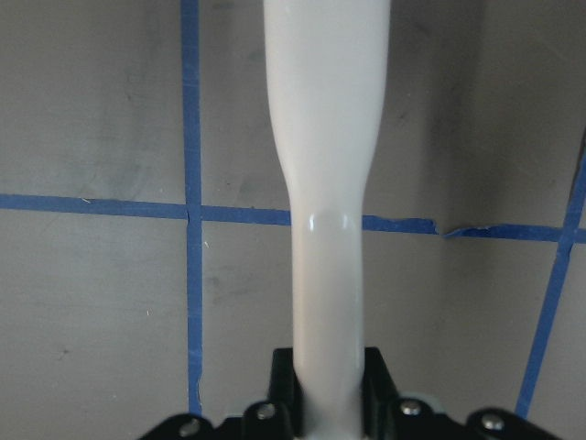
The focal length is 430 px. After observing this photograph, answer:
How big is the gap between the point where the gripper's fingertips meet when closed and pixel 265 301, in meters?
0.13

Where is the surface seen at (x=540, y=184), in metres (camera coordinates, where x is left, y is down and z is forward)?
(-0.149, -0.022, 0.257)

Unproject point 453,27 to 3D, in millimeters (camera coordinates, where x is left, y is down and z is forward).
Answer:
(-87, -107, 232)

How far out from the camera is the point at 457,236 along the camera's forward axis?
26.9 cm

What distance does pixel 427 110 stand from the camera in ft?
0.81

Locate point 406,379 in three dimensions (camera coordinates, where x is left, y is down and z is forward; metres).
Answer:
(-0.080, 0.112, 0.302)

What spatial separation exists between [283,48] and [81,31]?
17.0cm

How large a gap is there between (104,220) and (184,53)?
0.378 ft

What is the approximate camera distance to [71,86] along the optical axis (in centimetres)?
24.7

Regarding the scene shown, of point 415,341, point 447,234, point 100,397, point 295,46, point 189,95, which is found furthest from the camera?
point 100,397

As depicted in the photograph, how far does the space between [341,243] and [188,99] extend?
160 millimetres

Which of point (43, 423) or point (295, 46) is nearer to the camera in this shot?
point (295, 46)

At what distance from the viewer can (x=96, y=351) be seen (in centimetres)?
30.1

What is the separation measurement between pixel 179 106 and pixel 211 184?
0.05m

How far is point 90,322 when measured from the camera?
294 mm

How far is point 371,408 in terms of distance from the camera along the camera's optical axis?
133 mm

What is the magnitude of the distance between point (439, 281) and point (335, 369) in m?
0.17

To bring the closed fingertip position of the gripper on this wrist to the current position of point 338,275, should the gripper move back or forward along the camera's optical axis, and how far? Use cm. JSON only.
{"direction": "back", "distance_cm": 3.1}

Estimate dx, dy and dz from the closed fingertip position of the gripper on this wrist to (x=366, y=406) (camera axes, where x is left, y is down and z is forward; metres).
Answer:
(-0.012, 0.004, -0.019)

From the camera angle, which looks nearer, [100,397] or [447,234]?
[447,234]

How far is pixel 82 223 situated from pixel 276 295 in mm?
134

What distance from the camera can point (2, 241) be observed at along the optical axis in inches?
10.91

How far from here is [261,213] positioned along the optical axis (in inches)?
10.51

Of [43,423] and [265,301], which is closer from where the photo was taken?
[265,301]

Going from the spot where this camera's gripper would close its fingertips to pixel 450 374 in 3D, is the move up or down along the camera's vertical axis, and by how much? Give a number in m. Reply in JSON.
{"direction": "down", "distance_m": 0.050}

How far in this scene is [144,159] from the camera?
258 mm

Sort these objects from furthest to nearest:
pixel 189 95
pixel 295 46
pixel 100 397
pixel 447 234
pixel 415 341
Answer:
1. pixel 100 397
2. pixel 415 341
3. pixel 447 234
4. pixel 189 95
5. pixel 295 46
